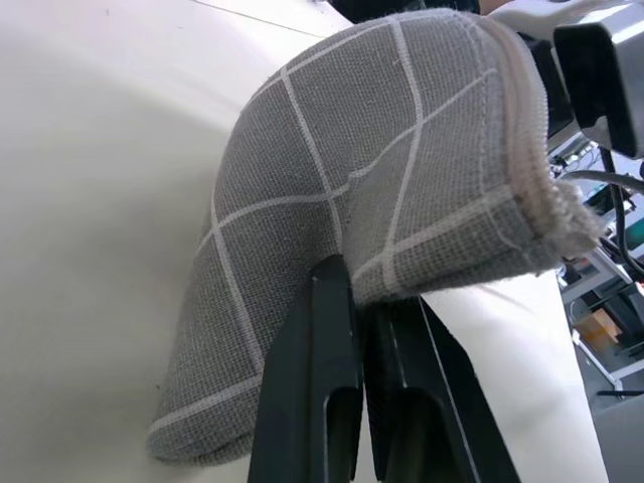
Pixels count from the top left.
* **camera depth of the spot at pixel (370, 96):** 103 millimeters.
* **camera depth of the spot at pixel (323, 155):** 109 millimeters.
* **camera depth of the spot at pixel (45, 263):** 100 millimeters.
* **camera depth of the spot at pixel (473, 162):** 62 millimeters.
